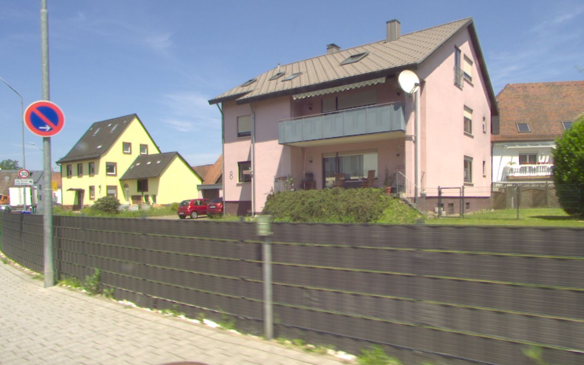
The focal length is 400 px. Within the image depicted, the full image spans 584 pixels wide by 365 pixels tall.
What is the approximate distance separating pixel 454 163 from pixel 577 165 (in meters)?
8.04

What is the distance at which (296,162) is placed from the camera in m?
22.5

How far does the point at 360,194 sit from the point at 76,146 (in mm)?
54867

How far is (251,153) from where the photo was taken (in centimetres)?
2641

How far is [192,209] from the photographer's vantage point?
30547 mm

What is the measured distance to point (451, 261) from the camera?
3041 millimetres

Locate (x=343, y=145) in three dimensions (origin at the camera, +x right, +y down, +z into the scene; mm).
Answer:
(2766, -1861, 21223)

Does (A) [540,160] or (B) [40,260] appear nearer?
(B) [40,260]

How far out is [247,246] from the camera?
4.39m

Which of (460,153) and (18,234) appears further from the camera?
(460,153)

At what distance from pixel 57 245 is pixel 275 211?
11464 mm

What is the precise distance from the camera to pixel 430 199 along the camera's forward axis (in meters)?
18.6

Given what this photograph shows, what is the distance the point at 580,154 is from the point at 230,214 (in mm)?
18089

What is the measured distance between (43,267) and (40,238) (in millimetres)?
633

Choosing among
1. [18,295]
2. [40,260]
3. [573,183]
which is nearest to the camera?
[18,295]

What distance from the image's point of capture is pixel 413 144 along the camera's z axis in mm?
17324

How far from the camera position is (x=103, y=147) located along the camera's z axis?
2139 inches

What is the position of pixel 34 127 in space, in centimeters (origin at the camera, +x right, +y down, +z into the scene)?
(-435, -87, 742)

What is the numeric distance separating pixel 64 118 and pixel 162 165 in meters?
44.1

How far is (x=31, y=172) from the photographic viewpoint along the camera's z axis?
1124 inches

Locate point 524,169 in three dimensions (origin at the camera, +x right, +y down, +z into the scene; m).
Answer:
(21.92, -1.26, 36.24)

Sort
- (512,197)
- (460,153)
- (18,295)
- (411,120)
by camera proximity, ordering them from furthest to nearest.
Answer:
1. (512,197)
2. (460,153)
3. (411,120)
4. (18,295)
